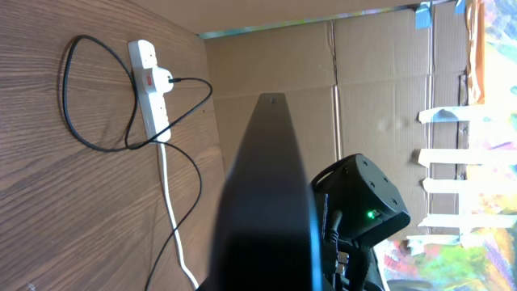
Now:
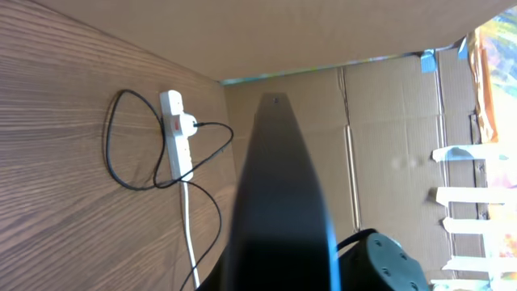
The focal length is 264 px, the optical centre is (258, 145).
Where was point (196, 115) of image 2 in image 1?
[172, 69]
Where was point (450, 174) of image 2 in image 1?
[434, 135]
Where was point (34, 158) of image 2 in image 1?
out of view
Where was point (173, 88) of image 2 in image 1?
[144, 38]
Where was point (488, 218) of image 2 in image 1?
[465, 178]
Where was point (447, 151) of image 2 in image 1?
[433, 113]
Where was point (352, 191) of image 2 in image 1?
[337, 153]
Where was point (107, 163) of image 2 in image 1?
[66, 121]
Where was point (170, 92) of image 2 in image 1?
[140, 42]
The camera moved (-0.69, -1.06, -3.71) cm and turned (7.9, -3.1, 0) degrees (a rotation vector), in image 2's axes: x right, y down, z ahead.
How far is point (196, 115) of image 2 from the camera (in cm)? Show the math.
Match in image 1: (172, 69)
Lens distortion: small
Corrected for the turn = (172, 69) rotated by (-7.9, 3.1, 0) degrees = (190, 108)
Disparity in y = 108 - 115 = -7 px, too small to triangulate
Depth ≈ 74.9 cm
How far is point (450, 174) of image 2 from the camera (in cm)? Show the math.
Match in image 1: (434, 135)
Lens distortion: small
Corrected for the turn = (434, 135) rotated by (-7.9, 3.1, 0) degrees = (456, 172)
Disparity in x = 456 - 450 = 6 px, too small to triangulate
Depth ≈ 91.1 cm
